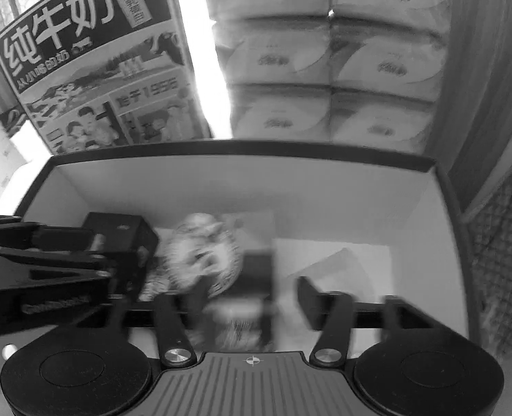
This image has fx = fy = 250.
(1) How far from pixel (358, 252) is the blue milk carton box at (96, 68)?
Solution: approximately 33.3 cm
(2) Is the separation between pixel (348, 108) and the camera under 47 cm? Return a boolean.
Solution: true
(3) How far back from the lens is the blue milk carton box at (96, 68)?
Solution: approximately 20.7 cm
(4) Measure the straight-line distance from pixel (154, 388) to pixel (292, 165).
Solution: approximately 14.8 cm
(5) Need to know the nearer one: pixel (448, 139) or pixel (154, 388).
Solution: pixel (154, 388)
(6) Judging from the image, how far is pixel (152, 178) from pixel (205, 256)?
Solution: approximately 8.2 cm
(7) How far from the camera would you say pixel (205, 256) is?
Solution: approximately 16.8 cm
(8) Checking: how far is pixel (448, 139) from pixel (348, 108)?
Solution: approximately 34.5 cm
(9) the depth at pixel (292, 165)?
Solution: approximately 16.6 cm
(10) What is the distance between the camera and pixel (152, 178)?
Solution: approximately 19.7 cm
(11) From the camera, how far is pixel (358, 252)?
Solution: approximately 22.5 cm
